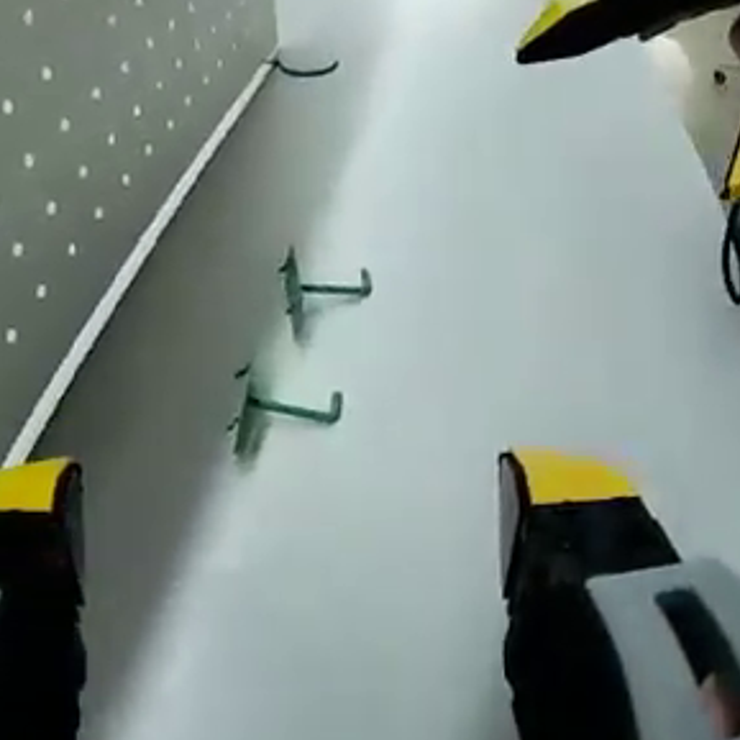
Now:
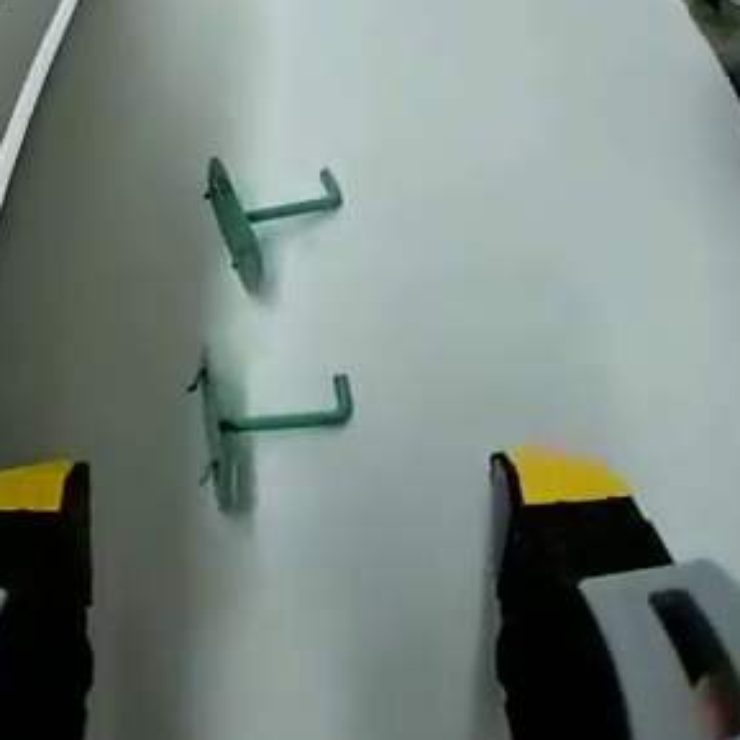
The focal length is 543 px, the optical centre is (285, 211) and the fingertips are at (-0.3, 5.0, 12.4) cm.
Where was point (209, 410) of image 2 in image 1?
[246, 388]
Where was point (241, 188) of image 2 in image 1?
[303, 269]
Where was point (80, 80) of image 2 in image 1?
[201, 209]
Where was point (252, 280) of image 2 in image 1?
[296, 325]
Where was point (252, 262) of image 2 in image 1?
[298, 315]
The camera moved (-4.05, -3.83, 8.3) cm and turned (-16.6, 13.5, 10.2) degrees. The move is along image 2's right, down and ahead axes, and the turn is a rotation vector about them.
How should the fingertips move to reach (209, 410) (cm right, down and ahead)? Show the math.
Match in image 1: (246, 388)
Lens distortion: small
Without the rotation = (246, 388) rotated by (16.6, -13.5, -10.2) degrees = (136, 244)
Parallax in y = 244 - 410 = -166 px
Pixels from centre = 244 - 211 = 33 px
Depth = (focal length * move down - pixels from centre * move ahead) / parallax = (543 * (-3.83) - 33 * 8.3) / (-166) = (-2079.69 - 273.9) / (-166) = -2353.59 / (-166) = 14.2 cm
Right of the camera ≈ -2.1 cm
Down from the camera ≈ 5.5 cm
Offset = (right, down, depth) - fingertips = (-2.1, 5.5, 14.2) - (-0.3, 5.0, 12.4) = (-1.8, 0.5, 1.8) cm
Would closing now pinch that exact spot? no
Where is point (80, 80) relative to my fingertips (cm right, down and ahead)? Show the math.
Match in image 1: (201, 209)
Lens distortion: too large to triangulate
Estimated depth ≈ 21.7 cm
Right of the camera ≈ -8.8 cm
Down from the camera ≈ -5.6 cm
Offset = (right, down, depth) - fingertips = (-8.8, -5.6, 21.7) - (-0.3, 5.0, 12.4) = (-8.5, -10.6, 9.3) cm
Would closing now pinch that exact spot? no
